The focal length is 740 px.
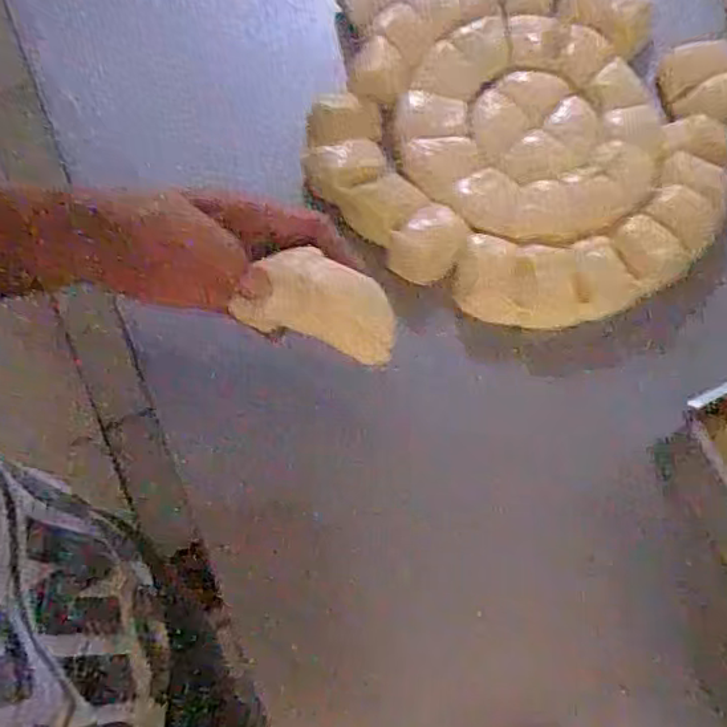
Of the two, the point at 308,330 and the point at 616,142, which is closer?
the point at 308,330

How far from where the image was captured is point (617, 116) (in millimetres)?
500

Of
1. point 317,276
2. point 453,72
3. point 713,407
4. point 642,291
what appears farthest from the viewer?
point 453,72

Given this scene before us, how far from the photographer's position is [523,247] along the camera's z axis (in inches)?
18.62

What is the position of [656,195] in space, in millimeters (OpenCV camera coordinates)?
(190, -109, 480)

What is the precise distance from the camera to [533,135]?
1.641 feet

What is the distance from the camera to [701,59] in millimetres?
525

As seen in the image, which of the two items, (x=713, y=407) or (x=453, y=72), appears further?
(x=453, y=72)

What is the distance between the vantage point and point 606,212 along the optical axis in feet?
1.562

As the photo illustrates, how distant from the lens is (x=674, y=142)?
0.498 meters

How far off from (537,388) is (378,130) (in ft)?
0.674

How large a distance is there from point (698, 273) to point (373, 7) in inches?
11.67

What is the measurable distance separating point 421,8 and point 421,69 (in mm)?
47

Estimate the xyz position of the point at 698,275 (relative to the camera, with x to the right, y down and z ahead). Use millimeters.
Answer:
(211, -56, 466)

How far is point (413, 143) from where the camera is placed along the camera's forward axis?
0.500 metres

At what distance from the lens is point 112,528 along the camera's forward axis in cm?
41.3

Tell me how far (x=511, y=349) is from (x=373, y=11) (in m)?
0.271

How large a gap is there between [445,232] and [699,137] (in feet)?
0.616

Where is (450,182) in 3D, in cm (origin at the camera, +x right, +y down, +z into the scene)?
(5.8, -12.0, 49.1)

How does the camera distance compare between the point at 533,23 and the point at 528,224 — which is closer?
the point at 528,224

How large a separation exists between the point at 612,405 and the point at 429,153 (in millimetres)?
205

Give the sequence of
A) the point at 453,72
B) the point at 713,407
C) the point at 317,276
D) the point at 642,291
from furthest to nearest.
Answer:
1. the point at 453,72
2. the point at 642,291
3. the point at 713,407
4. the point at 317,276

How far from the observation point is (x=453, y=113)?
1.669 feet
